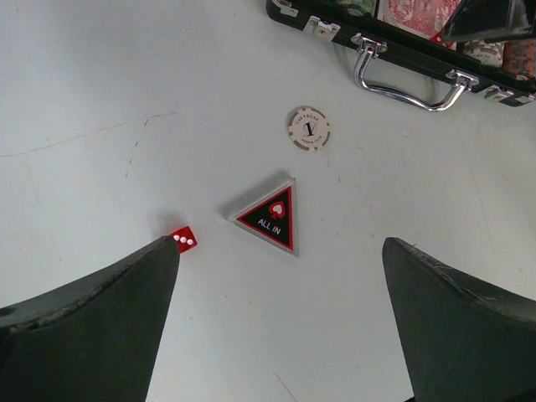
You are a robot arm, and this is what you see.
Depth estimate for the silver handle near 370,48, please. about 33 centimeters
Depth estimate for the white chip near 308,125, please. about 33 centimeters
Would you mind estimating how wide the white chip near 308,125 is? about 4 centimeters
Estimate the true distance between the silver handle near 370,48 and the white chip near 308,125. about 9 centimeters
